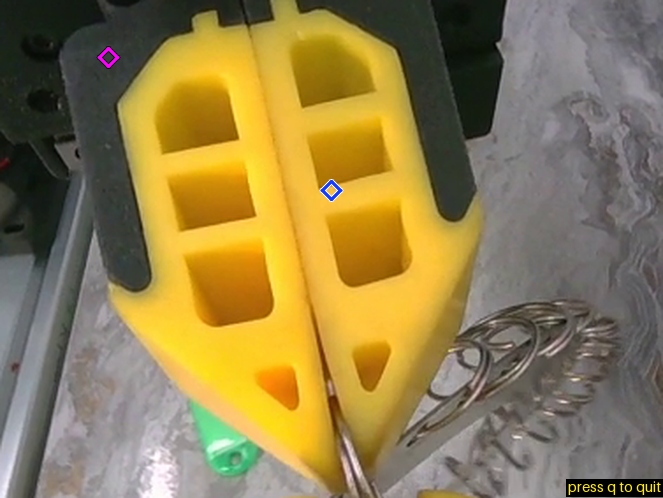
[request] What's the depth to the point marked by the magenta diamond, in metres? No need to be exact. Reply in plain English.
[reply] Roughly 0.10 meters from the viewpoint.
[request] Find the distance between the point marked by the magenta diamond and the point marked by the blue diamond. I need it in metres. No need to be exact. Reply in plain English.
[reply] 0.04 meters
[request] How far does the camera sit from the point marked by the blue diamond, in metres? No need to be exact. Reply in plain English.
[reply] 0.09 meters, roughly.
